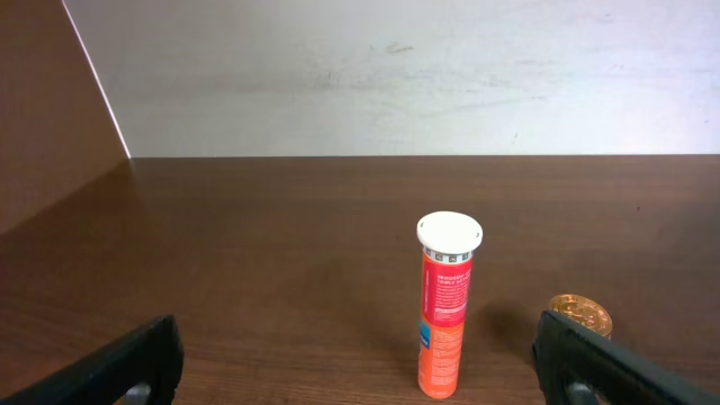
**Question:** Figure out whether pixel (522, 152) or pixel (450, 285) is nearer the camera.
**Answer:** Pixel (450, 285)

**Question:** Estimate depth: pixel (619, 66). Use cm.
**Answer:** 51.4 centimetres

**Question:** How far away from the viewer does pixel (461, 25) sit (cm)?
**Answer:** 51.6 centimetres

